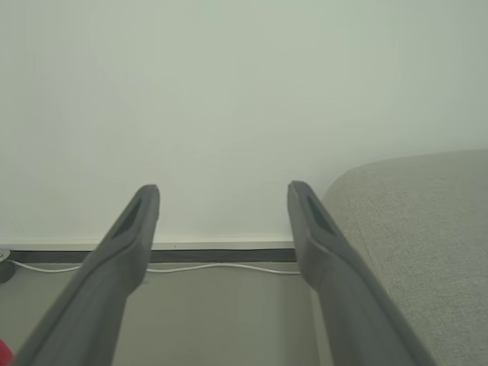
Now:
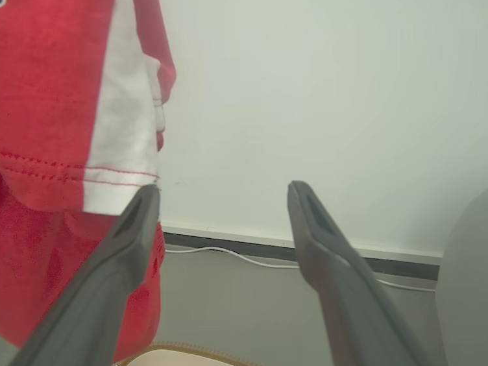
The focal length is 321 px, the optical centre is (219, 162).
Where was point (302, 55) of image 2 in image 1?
[154, 39]
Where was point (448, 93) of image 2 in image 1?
[294, 78]
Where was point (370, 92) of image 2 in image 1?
[225, 78]
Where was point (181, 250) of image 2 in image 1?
[58, 259]
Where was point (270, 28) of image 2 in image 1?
[117, 10]
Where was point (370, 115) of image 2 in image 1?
[228, 101]
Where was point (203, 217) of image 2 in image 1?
[77, 220]
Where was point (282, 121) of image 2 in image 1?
[145, 111]
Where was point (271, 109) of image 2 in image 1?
[131, 99]
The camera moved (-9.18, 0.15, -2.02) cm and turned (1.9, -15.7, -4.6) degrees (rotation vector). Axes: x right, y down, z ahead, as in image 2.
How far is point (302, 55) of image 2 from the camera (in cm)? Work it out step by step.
Match in image 1: (154, 39)
Lens distortion: small
With the camera's turn undone = (154, 39) rotated by (-1.9, 15.7, 4.6) degrees = (252, 51)
Shift in x = 252 - 302 = -50 px
Pixels from centre = 252 - 219 = 33 px
Depth = (focal length · move right - pixels from centre · move ahead) / shift = (321 · (-9.18) - 33 · (-2.02)) / (-50) = (-2946.78 - (-66.66)) / (-50) = -2880.12 / (-50) = 57.6 cm
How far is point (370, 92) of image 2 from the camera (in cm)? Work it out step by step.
Match in image 1: (225, 78)
Lens distortion: small
With the camera's turn undone = (225, 78) rotated by (-1.9, 15.7, 4.6) degrees = (322, 90)
Shift in x = 322 - 370 = -48 px
Pixels from centre = 322 - 219 = 103 px
Depth = (focal length · move right - pixels from centre · move ahead) / shift = (321 · (-9.18) - 103 · (-2.02)) / (-48) = (-2946.78 - (-208.06)) / (-48) = -2738.72 / (-48) = 57.1 cm
